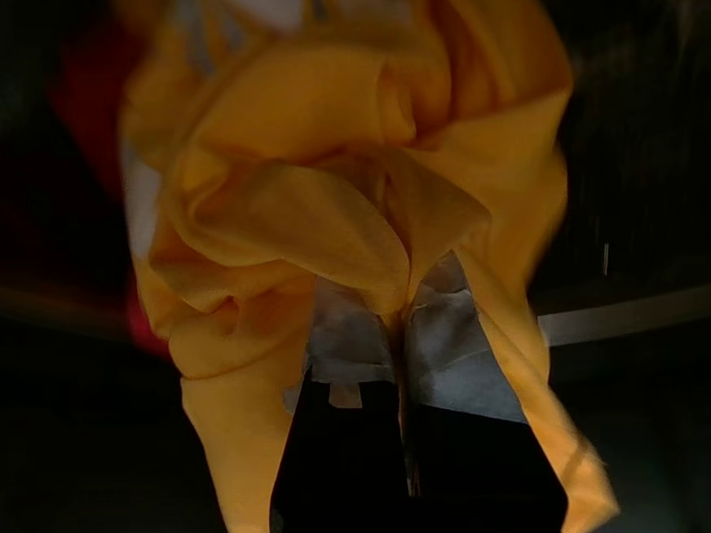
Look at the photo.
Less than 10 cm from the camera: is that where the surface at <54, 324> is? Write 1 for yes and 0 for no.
0
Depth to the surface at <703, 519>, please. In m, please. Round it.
approx. 0.22 m
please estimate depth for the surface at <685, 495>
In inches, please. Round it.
approx. 9 in
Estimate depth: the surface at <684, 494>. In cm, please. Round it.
approx. 22 cm
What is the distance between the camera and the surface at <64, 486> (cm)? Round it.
approx. 18 cm
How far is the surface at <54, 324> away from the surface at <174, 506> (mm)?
approx. 83 mm
